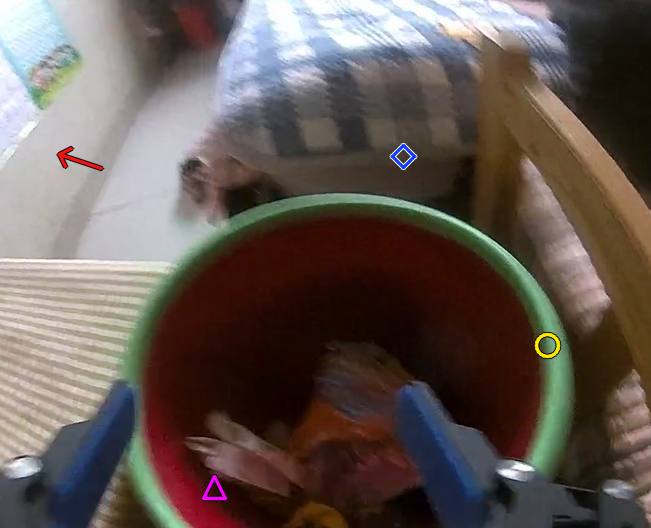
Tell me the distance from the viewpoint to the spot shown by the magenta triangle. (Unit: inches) 8.9 inches.
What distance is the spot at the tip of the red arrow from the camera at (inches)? 42.5 inches.
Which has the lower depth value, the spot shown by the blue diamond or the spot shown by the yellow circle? The spot shown by the yellow circle.
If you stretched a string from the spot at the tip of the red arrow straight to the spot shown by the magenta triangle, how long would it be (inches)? 50.2 inches.
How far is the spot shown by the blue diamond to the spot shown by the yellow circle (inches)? 10.1 inches.
